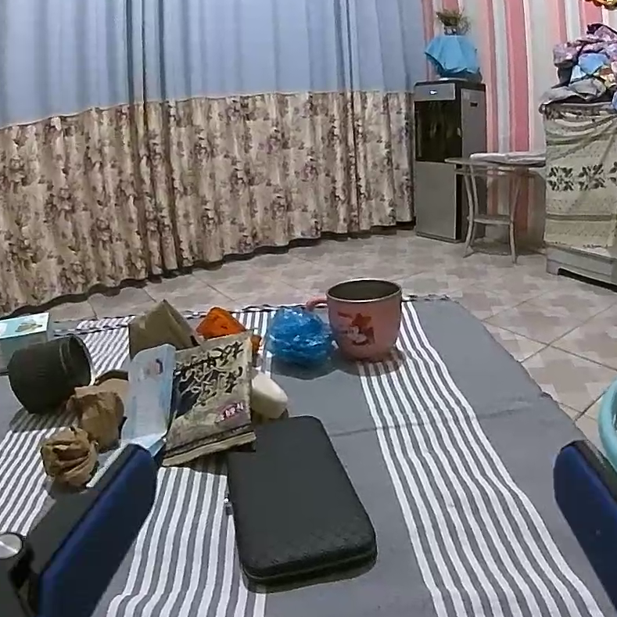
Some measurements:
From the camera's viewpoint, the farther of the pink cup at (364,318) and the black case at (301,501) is the pink cup.
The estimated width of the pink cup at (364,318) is 0.07m.
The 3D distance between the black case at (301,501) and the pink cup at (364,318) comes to 0.22m.
